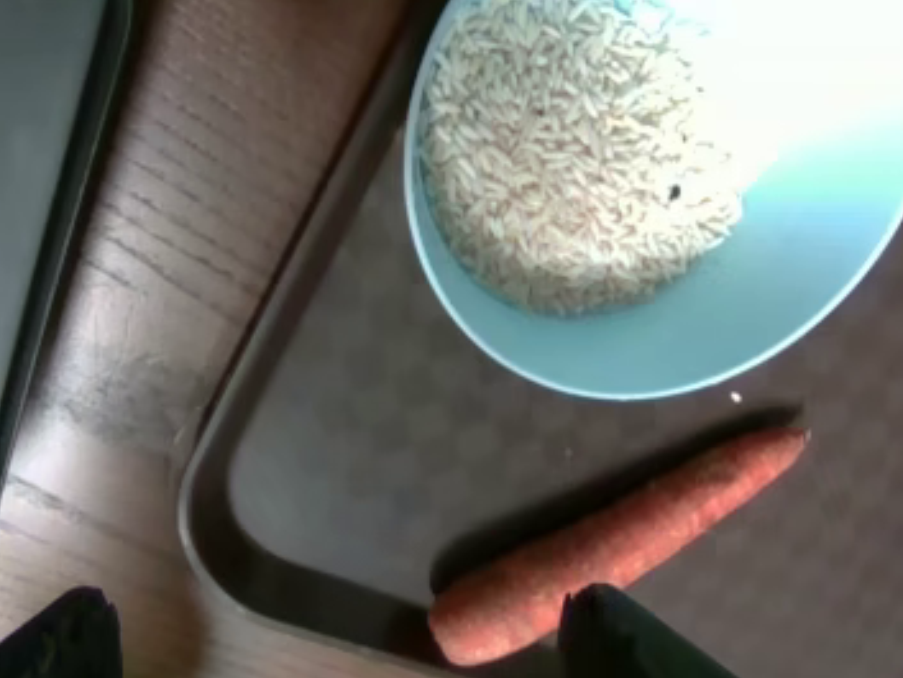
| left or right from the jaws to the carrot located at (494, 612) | right |
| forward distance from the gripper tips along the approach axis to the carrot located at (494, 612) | 12.0 centimeters |
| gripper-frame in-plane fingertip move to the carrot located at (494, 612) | right 5.0 centimeters and down 11.5 centimeters |
